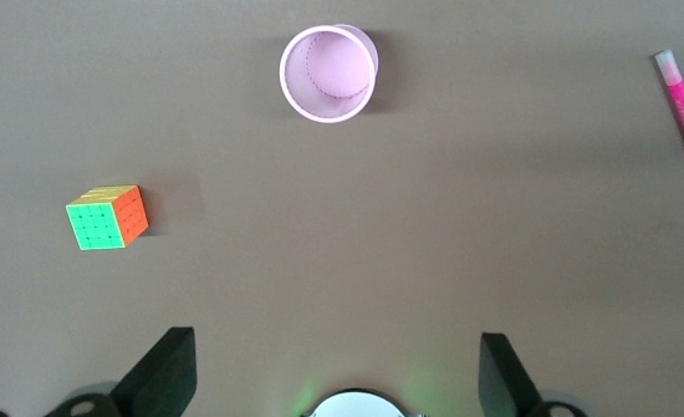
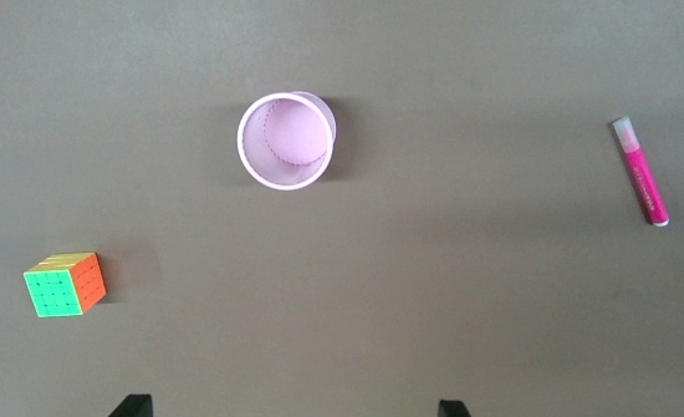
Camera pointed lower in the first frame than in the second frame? Yes.
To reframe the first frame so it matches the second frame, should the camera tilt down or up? Up.
